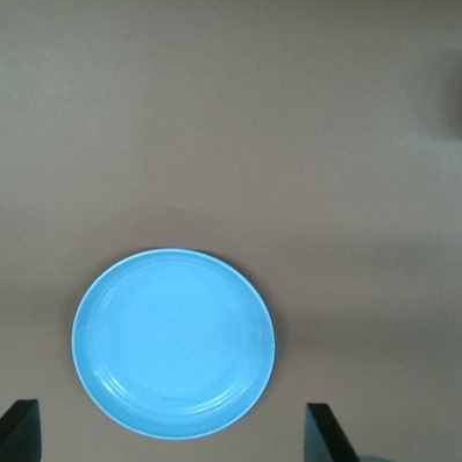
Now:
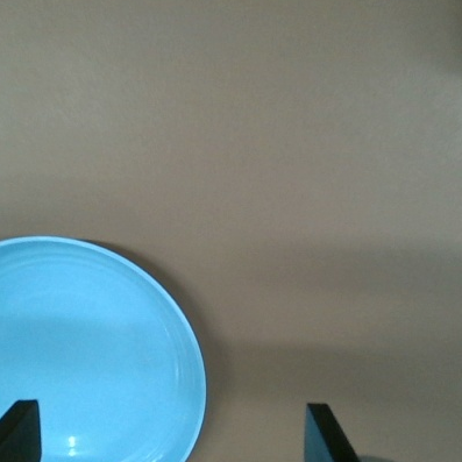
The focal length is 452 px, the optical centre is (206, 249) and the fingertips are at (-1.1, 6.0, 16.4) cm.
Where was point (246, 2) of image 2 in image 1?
[300, 91]
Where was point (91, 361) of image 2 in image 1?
[194, 330]
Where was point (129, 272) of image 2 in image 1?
[222, 270]
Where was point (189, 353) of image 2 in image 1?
[262, 321]
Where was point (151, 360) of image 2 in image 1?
[236, 327]
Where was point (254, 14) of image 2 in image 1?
[305, 99]
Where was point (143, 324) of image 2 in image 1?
[230, 304]
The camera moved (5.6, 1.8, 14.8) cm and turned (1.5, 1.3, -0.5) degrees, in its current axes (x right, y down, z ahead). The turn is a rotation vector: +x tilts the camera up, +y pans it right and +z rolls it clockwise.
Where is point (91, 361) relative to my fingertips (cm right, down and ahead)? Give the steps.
Same point in image 1: (194, 330)
Lens distortion: small
Corrected for the turn = (194, 330) rotated by (-1.5, -1.3, 0.5) degrees = (183, 342)
Parallax in x = 183 - 91 = 92 px
Pixels from centre = 183 - 206 = -23 px
Depth = (focal length · move right - pixels from centre · move ahead) / parallax = (452 · 5.6 - (-23) · 14.8) / 92 = (2531.2 - (-340.4)) / 92 = 2871.6 / 92 = 31.2 cm
Right of the camera = (x - centre x) · depth / focal length = (91 - 206) · 31.2 / 452 = -7.9 cm
Down from the camera = (y - centre y) · depth / focal length = (361 - 249) · 31.2 / 452 = 7.7 cm
From the fingertips = (right, down, depth) - fingertips = (-7.9, 7.7, 31.2) - (-1.1, 6.0, 16.4) = (-6.8, 1.7, 14.8) cm
Would closing now pinch that exact spot? no
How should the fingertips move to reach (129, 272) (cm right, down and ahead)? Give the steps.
Same point in image 1: (222, 270)
Lens distortion: small
Corrected for the turn = (222, 270) rotated by (-1.5, -1.3, 0.5) degrees = (212, 282)
Parallax in x = 212 - 129 = 83 px
Pixels from centre = 212 - 206 = 6 px
Depth = (focal length · move right - pixels from centre · move ahead) / parallax = (452 · 5.6 - 6 · 14.8) / 83 = (2531.2 - 88.8) / 83 = 2442.4 / 83 = 29.4 cm
Right of the camera = (x - centre x) · depth / focal length = (129 - 206) · 29.4 / 452 = -5.0 cm
Down from the camera = (y - centre y) · depth / focal length = (272 - 249) · 29.4 / 452 = 1.5 cm
From the fingertips = (right, down, depth) - fingertips = (-5.0, 1.5, 29.4) - (-1.1, 6.0, 16.4) = (-3.9, -4.5, 13.0) cm
Would closing now pinch that exact spot? no
